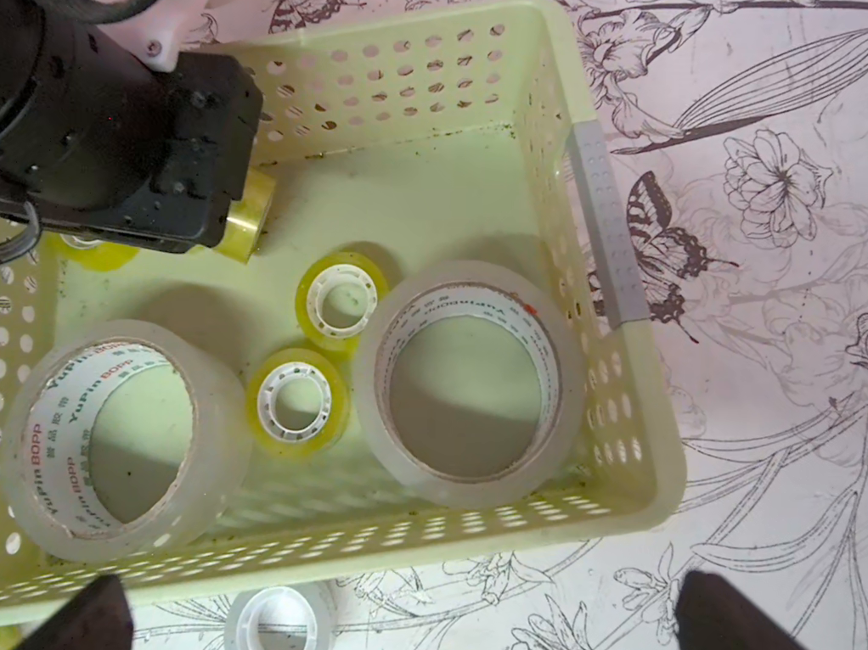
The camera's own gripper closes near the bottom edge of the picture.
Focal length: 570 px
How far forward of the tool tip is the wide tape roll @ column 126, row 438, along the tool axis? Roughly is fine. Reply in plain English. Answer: Counting only the direction the gripper points, the wide tape roll @ column 126, row 438 is ahead of the jaw tips by 17 centimetres.
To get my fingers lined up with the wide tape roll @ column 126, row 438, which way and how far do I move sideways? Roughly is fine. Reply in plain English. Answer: In the left-right direction, the wide tape roll @ column 126, row 438 is displaced from the claw by 14 centimetres left.
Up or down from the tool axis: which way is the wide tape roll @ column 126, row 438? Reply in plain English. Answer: To aim directly at the wide tape roll @ column 126, row 438, the end effector must shift, in its own frame, down.
